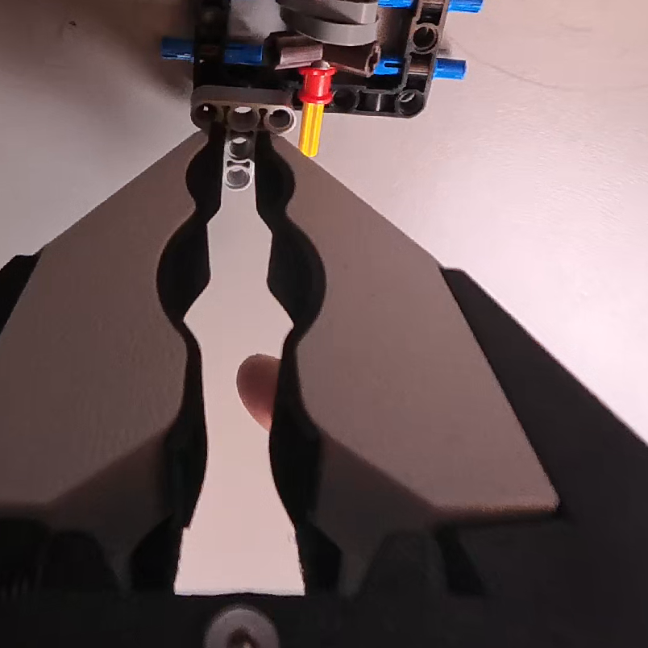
3D distance between the point at (384, 64) and the point at (252, 28): 32 millimetres
camera-nearest of the point at (438, 377) and the point at (441, 101): the point at (438, 377)
the point at (456, 473) distance from viewpoint: 73 millimetres
which farther the point at (252, 28) vs the point at (63, 368): the point at (252, 28)
